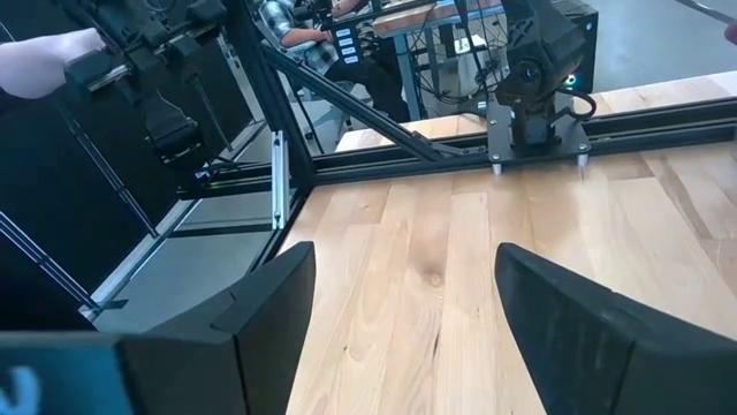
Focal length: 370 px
Query: Pixel (632,359) and pixel (683,233): which of them is farther from the lens?
Result: pixel (683,233)
Query: Going by depth from the camera, is pixel (95,170) the nearer one relative to pixel (286,99)?
Result: no
Query: how far apart pixel (545,279) and pixel (409,316)
Result: 31.1 cm
